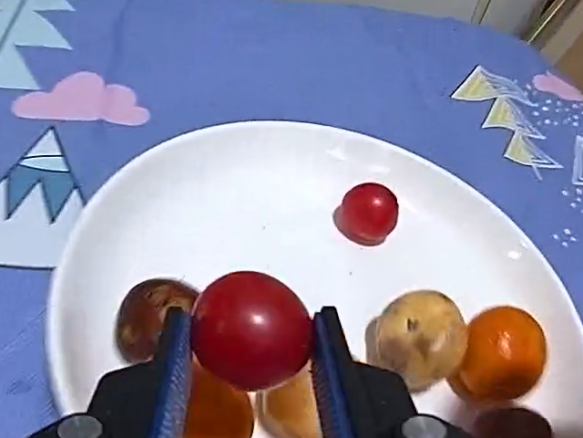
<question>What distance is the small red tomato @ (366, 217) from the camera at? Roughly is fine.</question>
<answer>Depth: 29 centimeters.</answer>
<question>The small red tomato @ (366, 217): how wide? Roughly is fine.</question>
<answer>Maybe 3 centimeters.</answer>
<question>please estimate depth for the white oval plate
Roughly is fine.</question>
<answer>It's roughly 29 centimeters from the lens.</answer>
